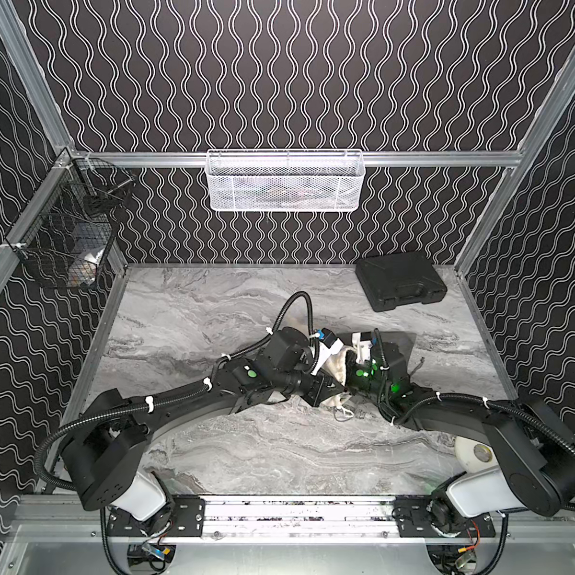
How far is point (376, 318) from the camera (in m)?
1.098
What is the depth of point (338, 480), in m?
0.812
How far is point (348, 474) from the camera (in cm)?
81.9
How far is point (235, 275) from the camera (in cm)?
120.8
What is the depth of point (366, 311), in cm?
111.5
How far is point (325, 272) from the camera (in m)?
1.215
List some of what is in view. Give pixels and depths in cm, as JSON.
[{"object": "black wire basket", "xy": [83, 193], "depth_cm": 97.9}, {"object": "black plastic case", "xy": [387, 281], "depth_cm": 110.7}]
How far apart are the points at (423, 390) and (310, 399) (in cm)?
22.0
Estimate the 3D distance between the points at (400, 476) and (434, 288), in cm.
56.4
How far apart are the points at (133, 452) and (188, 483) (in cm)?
44.8
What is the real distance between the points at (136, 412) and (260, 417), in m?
0.489
